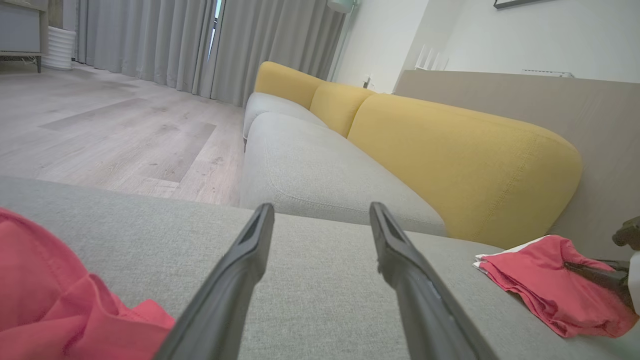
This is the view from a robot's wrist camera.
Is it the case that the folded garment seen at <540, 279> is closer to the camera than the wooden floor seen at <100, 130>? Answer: Yes.
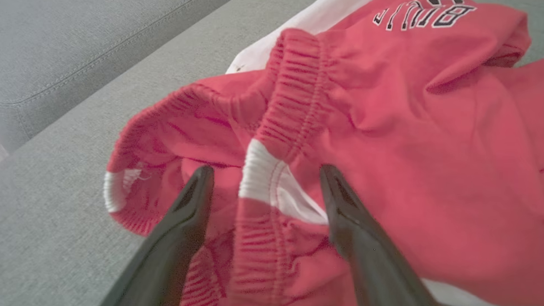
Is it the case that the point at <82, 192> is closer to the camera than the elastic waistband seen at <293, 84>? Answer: No.
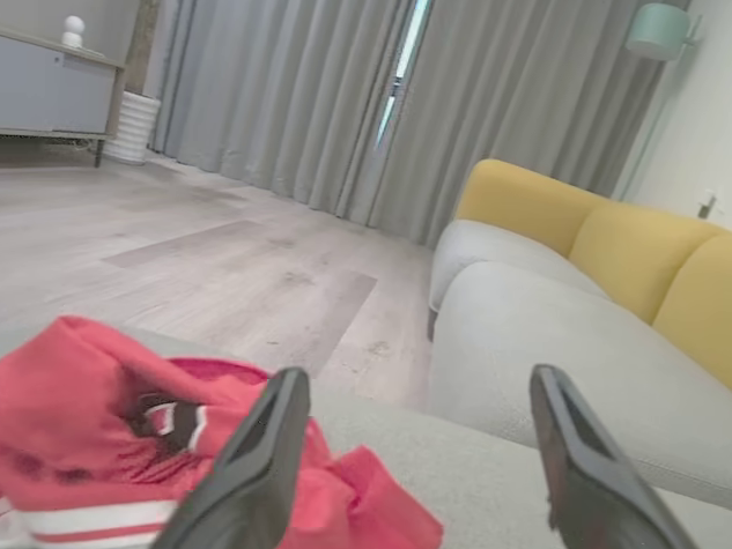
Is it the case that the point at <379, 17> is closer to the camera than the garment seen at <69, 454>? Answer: No.
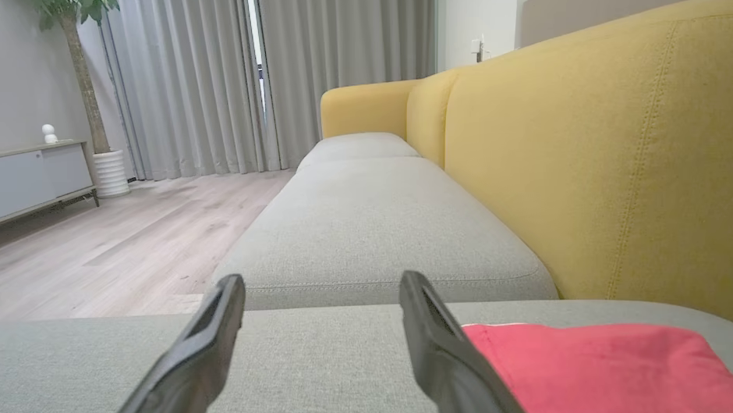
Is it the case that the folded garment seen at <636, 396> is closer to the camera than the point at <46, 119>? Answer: Yes.
